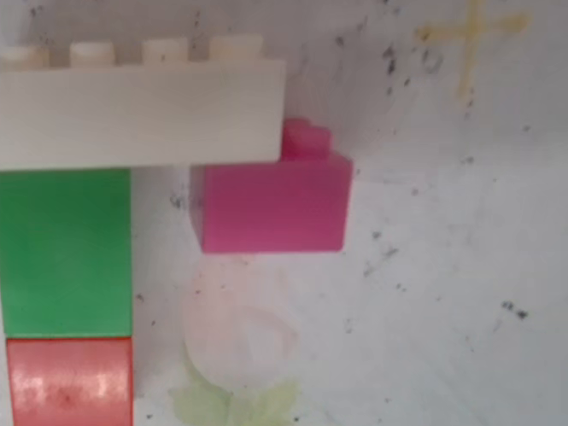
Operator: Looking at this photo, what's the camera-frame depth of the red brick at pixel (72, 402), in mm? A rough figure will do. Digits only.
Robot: 134
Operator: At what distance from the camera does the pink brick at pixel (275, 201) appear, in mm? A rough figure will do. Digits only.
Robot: 134
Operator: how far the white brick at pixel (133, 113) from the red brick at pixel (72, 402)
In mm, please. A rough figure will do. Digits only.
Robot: 69
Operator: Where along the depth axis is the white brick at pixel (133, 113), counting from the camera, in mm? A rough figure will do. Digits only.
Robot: 121
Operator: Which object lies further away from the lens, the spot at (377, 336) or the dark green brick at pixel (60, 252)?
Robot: spot at (377, 336)
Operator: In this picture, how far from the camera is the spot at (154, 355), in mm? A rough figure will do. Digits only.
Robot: 171
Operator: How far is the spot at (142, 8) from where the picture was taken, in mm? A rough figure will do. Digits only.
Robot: 146
